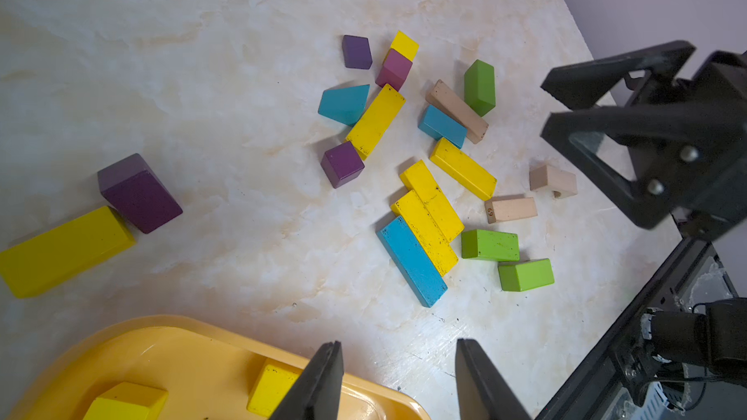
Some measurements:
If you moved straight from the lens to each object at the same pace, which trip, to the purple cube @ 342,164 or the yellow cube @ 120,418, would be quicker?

The yellow cube.

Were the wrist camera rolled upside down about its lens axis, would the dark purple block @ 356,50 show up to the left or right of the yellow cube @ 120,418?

Left.

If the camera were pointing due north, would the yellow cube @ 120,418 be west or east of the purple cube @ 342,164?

West.

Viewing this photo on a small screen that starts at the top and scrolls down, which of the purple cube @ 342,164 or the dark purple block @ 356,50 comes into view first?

The dark purple block.

